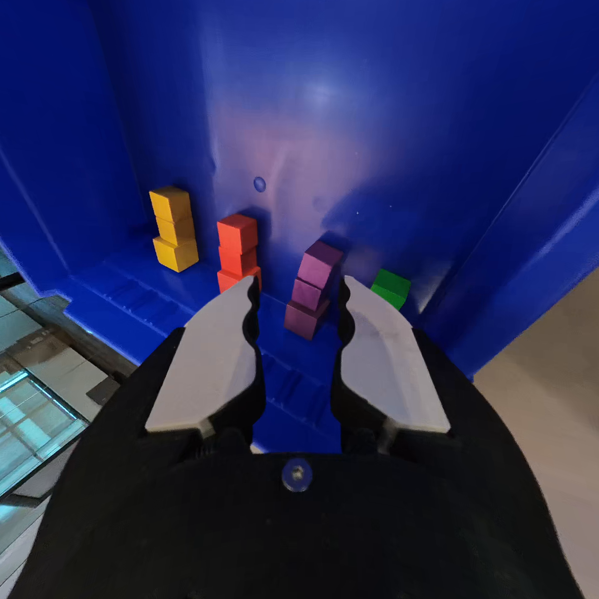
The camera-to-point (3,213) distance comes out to 16.3 centimetres.
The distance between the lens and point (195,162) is 18.1 centimetres.
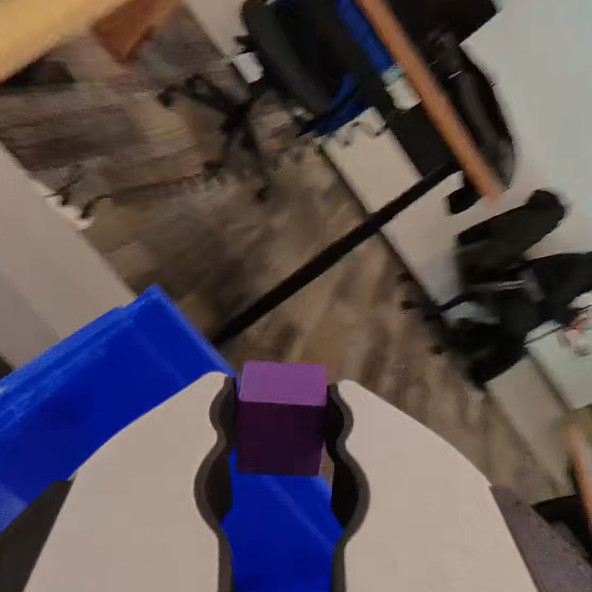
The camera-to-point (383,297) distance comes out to 391.6 centimetres.
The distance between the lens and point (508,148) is 149.7 centimetres.
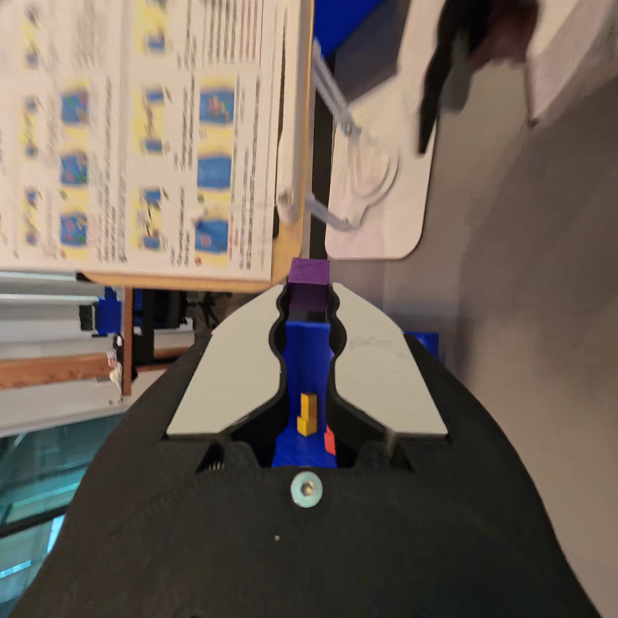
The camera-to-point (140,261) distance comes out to 24.8 centimetres.
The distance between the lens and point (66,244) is 25.6 centimetres.
